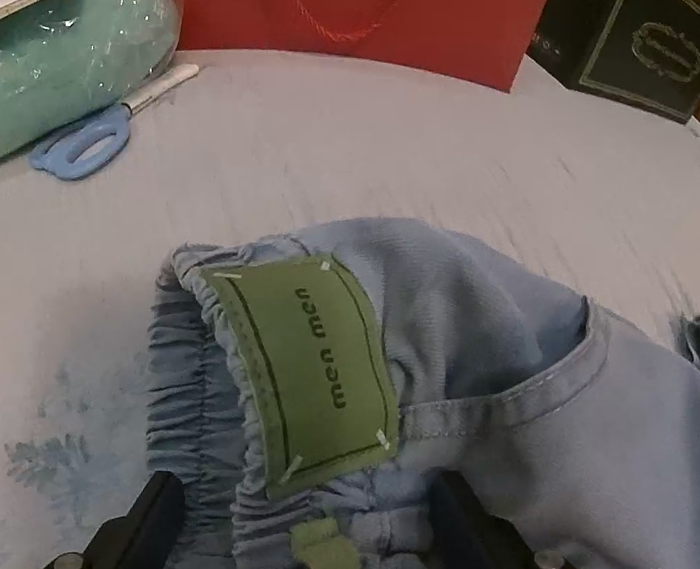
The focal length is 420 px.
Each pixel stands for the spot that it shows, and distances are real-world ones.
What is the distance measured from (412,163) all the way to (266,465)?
160 mm

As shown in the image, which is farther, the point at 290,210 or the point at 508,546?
the point at 290,210

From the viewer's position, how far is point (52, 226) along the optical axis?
15.6 cm

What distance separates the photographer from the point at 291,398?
0.09m

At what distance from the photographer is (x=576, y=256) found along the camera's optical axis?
183 mm

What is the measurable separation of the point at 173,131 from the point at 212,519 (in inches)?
7.17

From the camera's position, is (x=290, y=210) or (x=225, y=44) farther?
(x=225, y=44)

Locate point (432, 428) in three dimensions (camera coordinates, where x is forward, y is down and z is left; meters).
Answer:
(0.100, 0.035, -0.021)

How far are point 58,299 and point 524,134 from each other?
263mm

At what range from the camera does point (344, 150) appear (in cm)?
19.9

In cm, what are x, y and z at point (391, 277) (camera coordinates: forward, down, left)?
(11.4, -0.2, -1.1)

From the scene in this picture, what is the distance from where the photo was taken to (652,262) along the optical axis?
0.642 feet

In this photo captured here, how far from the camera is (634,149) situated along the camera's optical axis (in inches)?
10.91

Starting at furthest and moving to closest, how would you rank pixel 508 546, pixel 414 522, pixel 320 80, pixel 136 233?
pixel 320 80 > pixel 136 233 > pixel 414 522 > pixel 508 546

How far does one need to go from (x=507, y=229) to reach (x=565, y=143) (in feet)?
0.39

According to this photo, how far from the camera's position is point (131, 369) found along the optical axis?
12.5 centimetres

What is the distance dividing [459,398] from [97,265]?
140 mm

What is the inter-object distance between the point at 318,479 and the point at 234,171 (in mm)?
142

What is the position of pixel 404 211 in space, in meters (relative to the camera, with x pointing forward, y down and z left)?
(0.179, -0.032, -0.023)

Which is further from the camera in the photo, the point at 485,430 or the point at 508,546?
the point at 485,430

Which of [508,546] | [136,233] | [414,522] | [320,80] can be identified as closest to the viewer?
[508,546]

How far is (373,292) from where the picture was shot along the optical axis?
0.11 metres

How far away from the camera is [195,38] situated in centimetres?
24.0
